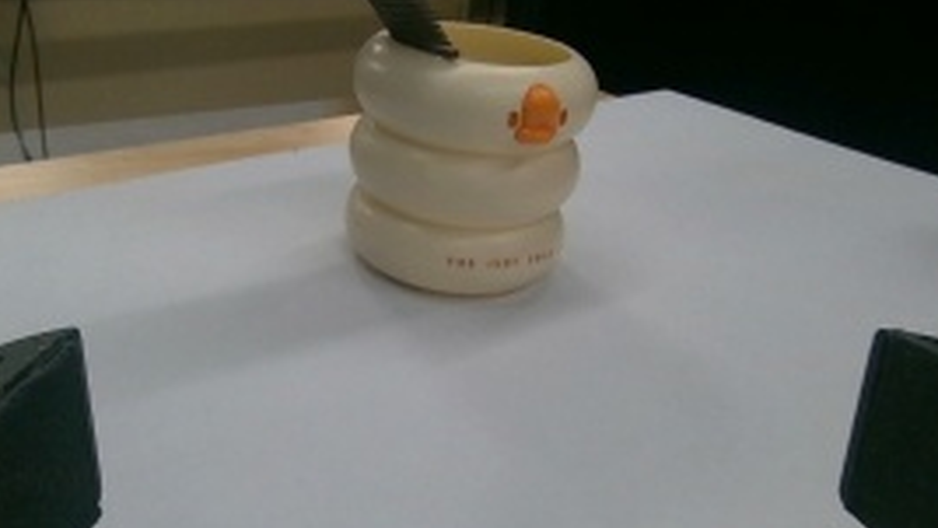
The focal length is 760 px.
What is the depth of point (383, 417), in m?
0.271
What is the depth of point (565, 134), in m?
0.304
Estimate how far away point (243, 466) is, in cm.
24.4
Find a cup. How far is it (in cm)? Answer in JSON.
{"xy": [463, 159], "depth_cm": 30.4}
